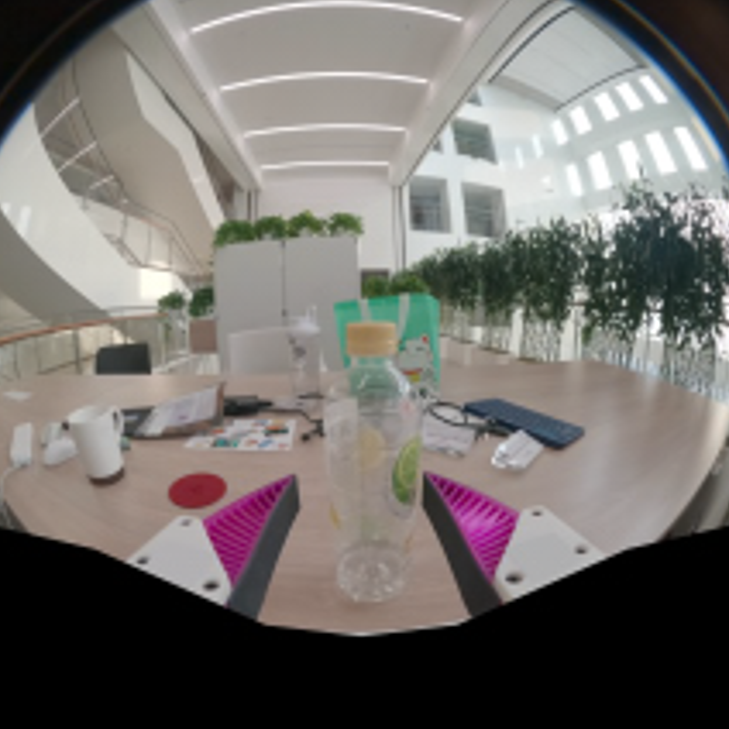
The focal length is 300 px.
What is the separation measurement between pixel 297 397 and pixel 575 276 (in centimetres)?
281.1

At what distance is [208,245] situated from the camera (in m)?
6.151

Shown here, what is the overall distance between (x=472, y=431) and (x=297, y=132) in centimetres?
798.4

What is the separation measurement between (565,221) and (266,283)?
317.2 cm

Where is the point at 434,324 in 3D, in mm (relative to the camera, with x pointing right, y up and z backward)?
(182, 102, -757)

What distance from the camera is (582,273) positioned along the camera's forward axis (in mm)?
2139

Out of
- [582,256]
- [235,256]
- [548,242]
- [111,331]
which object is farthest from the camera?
[111,331]

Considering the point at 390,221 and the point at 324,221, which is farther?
the point at 390,221

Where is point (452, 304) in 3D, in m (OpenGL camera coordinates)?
(1.444, 0.989, -4.748)

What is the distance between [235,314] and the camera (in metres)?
2.987

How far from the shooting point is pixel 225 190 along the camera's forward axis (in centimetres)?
689.8

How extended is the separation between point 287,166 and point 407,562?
9.271 metres

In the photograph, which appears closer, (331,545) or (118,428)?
(331,545)

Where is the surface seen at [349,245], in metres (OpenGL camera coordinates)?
(-0.161, 1.254, -3.013)

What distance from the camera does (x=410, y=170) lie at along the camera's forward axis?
6759 mm

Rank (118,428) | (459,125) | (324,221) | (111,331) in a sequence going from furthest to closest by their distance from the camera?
(459,125), (111,331), (324,221), (118,428)

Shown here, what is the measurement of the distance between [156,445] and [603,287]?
297.8 centimetres

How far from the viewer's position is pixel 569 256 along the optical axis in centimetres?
225.2

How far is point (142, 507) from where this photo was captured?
10.77 inches

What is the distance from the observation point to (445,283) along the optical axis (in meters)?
4.742

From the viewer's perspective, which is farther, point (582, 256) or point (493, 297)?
point (493, 297)

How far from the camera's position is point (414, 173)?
6.852 meters

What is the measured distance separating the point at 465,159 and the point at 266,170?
18.019 ft
